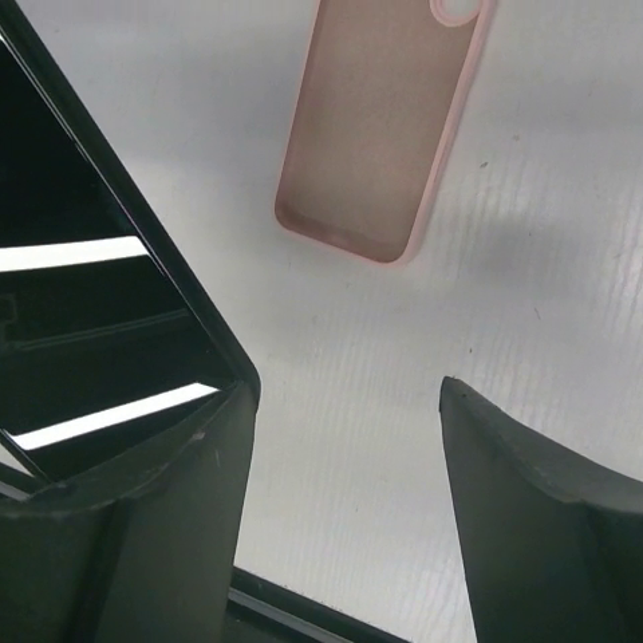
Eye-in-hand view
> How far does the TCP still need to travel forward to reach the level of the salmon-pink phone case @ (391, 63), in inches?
Approx. 6.1 in.
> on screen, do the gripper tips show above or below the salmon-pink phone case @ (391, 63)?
Below.
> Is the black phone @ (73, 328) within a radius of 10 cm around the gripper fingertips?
Yep.
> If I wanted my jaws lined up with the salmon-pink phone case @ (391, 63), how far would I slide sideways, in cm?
Right by 1.9 cm.
